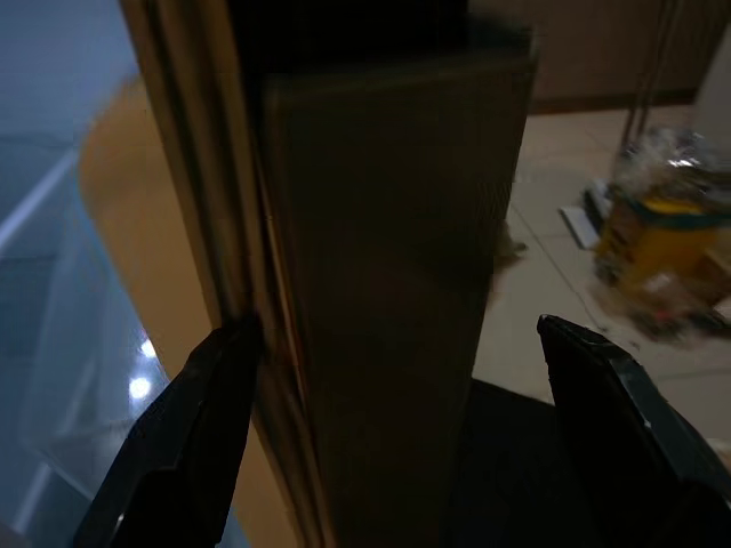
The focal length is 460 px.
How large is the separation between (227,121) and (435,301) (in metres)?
0.06

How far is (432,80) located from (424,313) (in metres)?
0.05

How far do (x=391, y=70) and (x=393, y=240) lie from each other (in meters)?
0.03

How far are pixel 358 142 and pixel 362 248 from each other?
0.068 ft

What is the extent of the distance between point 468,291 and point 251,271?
0.05m

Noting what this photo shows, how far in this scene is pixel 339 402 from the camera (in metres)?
0.11

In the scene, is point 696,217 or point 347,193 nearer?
point 347,193

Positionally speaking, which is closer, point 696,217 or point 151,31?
point 151,31

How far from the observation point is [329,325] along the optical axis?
95 mm

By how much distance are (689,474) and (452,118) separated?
6.5 cm

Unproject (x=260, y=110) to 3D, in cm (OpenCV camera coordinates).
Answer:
(-1.7, -2.7, 7.1)

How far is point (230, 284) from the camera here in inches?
3.63

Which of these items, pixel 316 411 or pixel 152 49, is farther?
pixel 316 411

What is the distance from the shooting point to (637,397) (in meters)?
0.07

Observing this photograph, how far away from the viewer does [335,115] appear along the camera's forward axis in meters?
0.07

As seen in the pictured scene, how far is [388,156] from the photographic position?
7.8cm

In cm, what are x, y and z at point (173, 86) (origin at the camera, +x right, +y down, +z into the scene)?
(-3.0, -3.0, 7.0)

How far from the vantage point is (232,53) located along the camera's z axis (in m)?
0.07

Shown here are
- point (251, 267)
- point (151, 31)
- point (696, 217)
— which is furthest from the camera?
point (696, 217)

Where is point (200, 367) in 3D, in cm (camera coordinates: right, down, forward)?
(-2.9, 1.6, 8.0)

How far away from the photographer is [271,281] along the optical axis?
90mm

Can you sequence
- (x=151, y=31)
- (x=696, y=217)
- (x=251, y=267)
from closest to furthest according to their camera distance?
(x=151, y=31), (x=251, y=267), (x=696, y=217)

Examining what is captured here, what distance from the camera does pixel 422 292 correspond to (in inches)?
3.85
